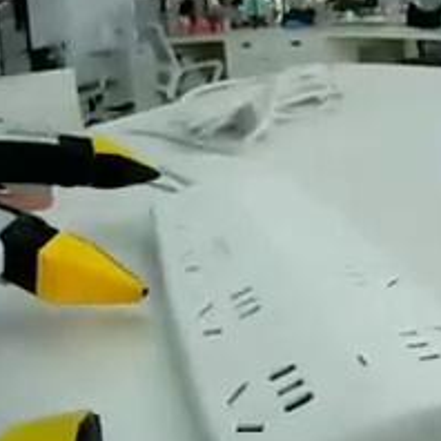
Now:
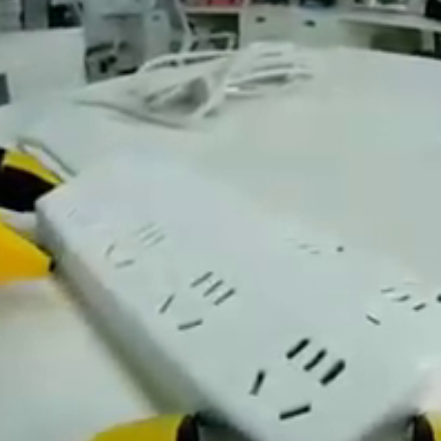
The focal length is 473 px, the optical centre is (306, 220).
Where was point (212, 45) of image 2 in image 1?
[201, 74]
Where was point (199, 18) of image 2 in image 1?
[184, 48]
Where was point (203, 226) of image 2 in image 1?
[344, 240]
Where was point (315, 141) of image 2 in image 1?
[373, 156]
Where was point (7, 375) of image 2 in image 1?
[167, 414]
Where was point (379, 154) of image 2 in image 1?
[439, 162]
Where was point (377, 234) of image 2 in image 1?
out of view
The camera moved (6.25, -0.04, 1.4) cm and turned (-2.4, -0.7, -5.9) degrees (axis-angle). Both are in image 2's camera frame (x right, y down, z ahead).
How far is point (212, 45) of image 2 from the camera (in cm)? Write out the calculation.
In image 1: (201, 74)
Lens distortion: too large to triangulate
Depth ≈ 310.2 cm
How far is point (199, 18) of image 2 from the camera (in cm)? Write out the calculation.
In image 1: (184, 48)
Lens distortion: too large to triangulate
Depth ≈ 328.1 cm
